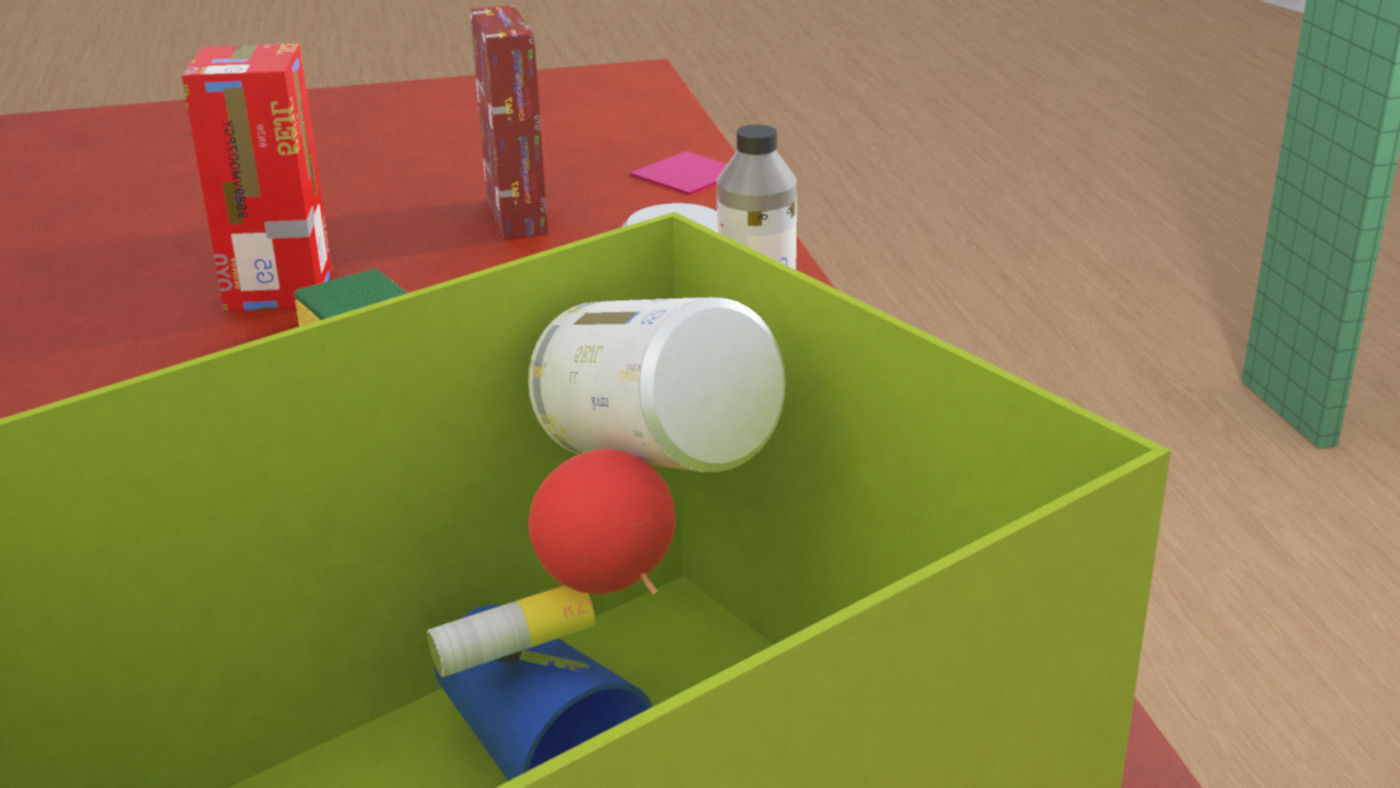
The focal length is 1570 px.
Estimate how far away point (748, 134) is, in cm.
115.1
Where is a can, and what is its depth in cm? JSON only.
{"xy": [660, 381], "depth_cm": 64.5}
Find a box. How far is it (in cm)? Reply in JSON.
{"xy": [258, 173], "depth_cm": 114.6}
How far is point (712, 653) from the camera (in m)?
0.818
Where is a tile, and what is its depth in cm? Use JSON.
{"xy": [682, 172], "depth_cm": 143.2}
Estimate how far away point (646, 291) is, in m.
0.782
